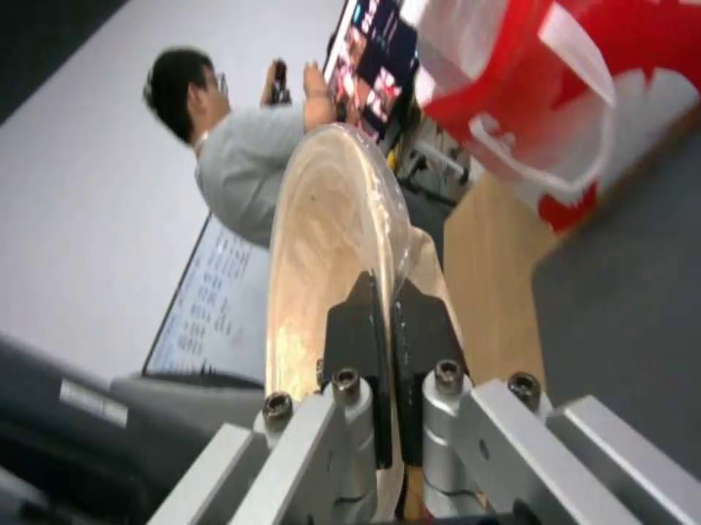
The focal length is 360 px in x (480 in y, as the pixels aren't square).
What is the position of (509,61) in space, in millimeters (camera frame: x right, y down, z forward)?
(145, -143, 326)

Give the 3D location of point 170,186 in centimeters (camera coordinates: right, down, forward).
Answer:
(-149.4, -50.2, 290.2)

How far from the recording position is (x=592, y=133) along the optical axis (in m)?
0.37

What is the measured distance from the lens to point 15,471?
446 millimetres

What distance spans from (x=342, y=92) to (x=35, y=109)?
103.27 inches

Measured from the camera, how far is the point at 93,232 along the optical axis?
8.362 feet

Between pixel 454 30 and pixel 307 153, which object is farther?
pixel 454 30

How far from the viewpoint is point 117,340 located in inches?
93.21

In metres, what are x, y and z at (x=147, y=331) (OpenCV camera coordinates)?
(-1.426, 0.335, 2.451)

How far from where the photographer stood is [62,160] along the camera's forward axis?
103.83 inches

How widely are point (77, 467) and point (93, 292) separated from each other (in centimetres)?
245.6

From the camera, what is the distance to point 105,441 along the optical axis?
407mm

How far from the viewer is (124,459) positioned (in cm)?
41.8

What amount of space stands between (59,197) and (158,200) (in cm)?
64.2

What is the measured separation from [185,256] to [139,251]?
1.021ft

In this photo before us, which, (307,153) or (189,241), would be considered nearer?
(307,153)

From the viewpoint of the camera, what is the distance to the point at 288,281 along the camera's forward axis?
21.8 cm

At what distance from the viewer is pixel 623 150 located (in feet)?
1.34

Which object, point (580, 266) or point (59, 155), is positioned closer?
point (580, 266)

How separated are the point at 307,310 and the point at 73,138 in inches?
133.60

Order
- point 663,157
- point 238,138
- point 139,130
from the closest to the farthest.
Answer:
point 663,157, point 238,138, point 139,130

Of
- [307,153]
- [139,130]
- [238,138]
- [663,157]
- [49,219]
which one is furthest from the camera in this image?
[139,130]

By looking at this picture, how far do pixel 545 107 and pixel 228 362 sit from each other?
7.530 ft
